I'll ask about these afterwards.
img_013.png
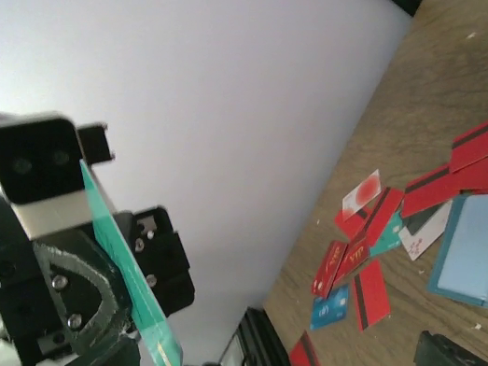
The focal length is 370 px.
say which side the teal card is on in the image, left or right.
left
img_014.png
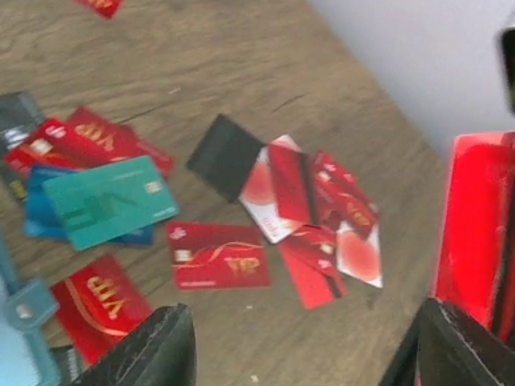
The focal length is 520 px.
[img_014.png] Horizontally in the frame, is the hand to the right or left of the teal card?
right
